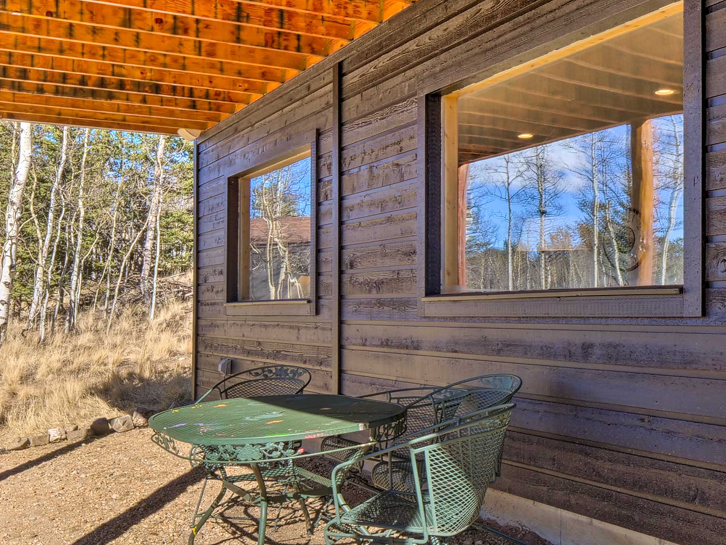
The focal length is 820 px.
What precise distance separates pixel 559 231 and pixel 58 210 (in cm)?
1656

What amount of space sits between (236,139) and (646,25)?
4.89 meters

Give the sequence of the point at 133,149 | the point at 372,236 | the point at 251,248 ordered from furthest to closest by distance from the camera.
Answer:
the point at 133,149 > the point at 251,248 > the point at 372,236

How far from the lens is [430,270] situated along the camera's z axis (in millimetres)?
4617

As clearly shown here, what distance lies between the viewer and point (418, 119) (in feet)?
15.4

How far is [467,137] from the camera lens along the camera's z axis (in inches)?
179

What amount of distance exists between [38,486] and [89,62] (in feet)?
10.2

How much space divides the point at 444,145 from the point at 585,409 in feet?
6.05

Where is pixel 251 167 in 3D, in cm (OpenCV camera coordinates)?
(-95, -91, 728)

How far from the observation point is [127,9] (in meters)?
5.34

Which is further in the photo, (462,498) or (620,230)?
(620,230)

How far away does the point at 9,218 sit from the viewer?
1315 centimetres

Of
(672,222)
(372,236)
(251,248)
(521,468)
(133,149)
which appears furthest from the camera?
(133,149)

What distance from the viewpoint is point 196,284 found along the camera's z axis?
8425 mm

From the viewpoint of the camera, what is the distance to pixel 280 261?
683 cm

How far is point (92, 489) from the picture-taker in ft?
16.9

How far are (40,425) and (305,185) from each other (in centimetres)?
341

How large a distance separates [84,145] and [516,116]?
1535 cm

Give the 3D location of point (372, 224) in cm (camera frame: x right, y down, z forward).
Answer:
(8, -31, 521)

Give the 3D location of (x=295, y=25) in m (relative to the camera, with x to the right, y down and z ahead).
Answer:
(-0.43, -1.63, 5.52)

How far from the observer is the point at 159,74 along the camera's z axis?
22.2ft

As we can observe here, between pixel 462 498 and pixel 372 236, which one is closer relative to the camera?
pixel 462 498

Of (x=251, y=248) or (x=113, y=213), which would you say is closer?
(x=251, y=248)
